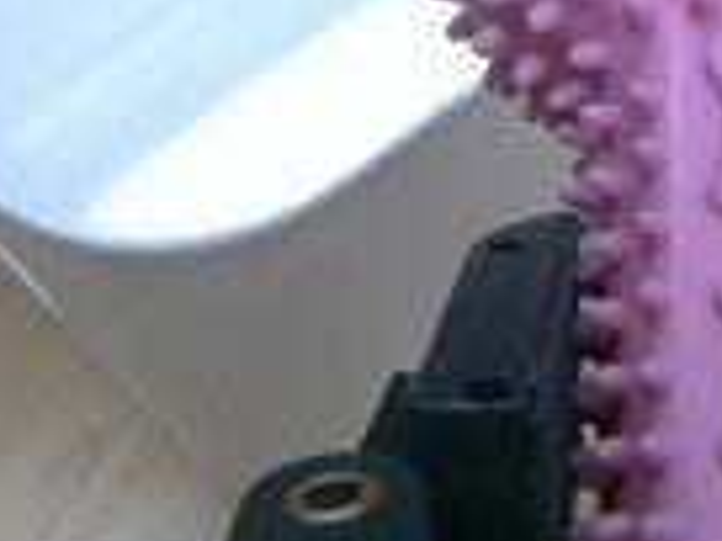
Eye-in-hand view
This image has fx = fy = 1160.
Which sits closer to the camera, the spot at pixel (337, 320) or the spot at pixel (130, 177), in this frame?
Pretty sure it's the spot at pixel (337, 320).
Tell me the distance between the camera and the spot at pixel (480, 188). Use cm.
Roughly 20.1 cm.
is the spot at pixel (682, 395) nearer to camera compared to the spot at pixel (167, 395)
yes
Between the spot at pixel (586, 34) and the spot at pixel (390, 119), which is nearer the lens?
The spot at pixel (586, 34) is closer.
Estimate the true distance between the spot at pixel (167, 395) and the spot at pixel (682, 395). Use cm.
Roughly 15.6 cm in a straight line.
